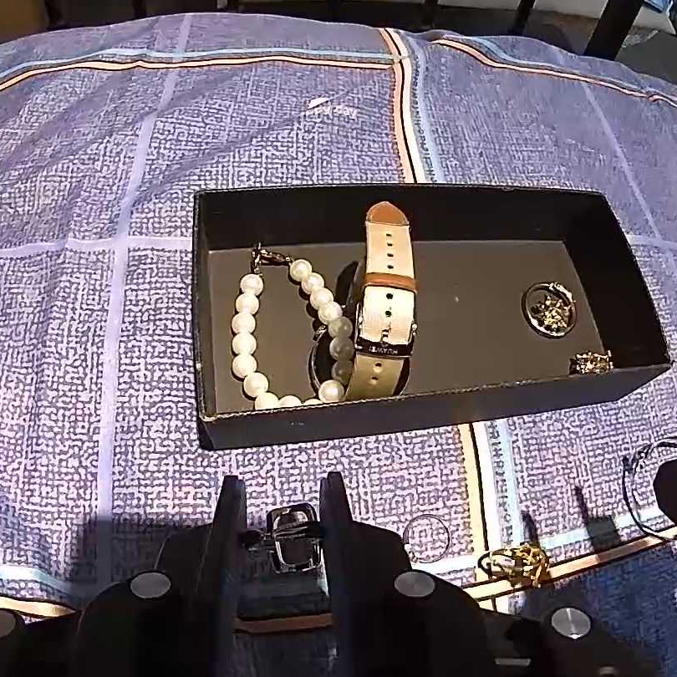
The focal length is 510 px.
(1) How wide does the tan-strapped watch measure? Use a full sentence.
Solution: The tan-strapped watch is approximately 2.0 cm in width.
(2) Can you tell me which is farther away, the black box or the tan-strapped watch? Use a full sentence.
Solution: As for the black box and the tan-strapped watch, the farther away is the black box.
